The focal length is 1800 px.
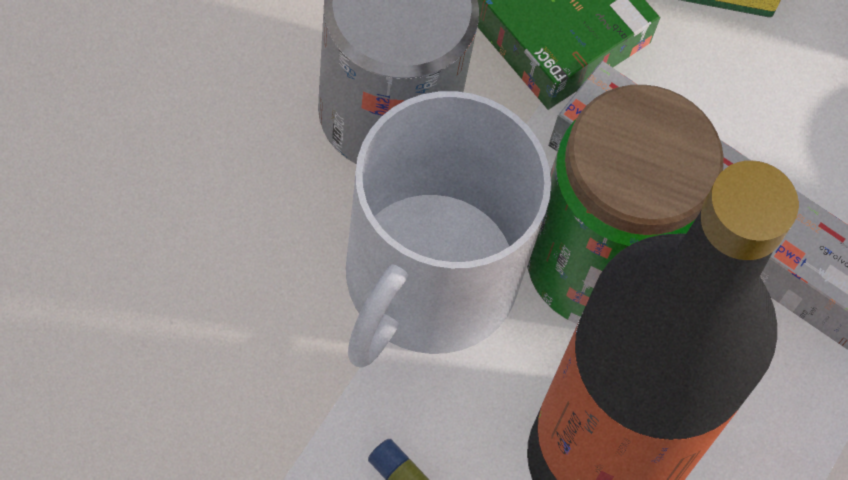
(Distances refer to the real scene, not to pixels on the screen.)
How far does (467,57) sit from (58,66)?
0.753 ft

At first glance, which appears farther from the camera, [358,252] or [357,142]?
[357,142]

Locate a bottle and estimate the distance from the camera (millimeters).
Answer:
(669, 341), 678 millimeters

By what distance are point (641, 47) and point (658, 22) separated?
0.069 feet

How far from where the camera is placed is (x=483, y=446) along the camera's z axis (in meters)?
0.883

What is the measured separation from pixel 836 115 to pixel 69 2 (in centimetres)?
41.7

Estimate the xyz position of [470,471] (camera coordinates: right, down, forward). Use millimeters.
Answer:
(23, 113, 877)

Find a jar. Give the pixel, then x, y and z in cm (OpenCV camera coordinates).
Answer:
[620,187], at (8.7, -2.3, 80.0)

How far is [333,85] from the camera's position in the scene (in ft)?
2.892

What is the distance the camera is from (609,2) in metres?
0.956

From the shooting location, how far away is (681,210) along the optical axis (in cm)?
79.7

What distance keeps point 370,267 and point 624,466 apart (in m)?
0.155

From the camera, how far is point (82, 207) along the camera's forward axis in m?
0.917

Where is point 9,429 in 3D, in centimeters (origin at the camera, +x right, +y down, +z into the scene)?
(-20.0, 9.1, 86.8)

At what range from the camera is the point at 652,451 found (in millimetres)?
749

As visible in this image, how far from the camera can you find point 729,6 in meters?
0.990

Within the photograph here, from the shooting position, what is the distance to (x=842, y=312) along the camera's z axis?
2.927 feet

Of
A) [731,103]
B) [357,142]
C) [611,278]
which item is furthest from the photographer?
[731,103]
